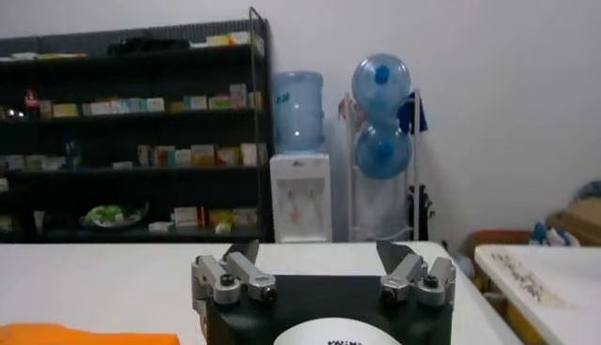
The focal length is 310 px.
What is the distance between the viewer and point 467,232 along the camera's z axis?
1.885m

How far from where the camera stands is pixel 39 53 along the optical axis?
1936 mm

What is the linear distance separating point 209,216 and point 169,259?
130.4cm

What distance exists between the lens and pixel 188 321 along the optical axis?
429 mm

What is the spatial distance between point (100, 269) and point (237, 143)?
138.2cm

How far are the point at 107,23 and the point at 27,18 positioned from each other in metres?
0.521

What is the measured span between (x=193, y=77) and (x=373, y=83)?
110.0 cm

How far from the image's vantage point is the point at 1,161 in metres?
1.726

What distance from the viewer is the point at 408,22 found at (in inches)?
67.11

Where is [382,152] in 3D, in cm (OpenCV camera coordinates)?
(35.3, -9.7, 138.0)

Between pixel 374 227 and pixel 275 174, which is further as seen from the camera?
pixel 374 227

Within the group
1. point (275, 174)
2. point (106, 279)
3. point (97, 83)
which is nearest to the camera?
point (106, 279)

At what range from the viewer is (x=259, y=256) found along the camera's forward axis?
628mm

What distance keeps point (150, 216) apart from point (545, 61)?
2.517m

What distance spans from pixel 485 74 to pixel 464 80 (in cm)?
11.3

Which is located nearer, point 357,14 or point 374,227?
point 357,14

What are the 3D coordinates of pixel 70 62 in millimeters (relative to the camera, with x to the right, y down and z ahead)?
(-1285, -615, 1679)

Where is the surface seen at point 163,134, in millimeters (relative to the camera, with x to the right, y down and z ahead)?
(-894, -251, 1956)

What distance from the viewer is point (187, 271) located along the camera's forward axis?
1.894 feet

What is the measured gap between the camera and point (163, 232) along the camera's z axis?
1.773 m

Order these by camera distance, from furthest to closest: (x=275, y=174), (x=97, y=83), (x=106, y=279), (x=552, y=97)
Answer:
(x=97, y=83), (x=552, y=97), (x=275, y=174), (x=106, y=279)

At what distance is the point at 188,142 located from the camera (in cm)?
195.2

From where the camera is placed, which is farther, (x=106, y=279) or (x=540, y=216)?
(x=540, y=216)
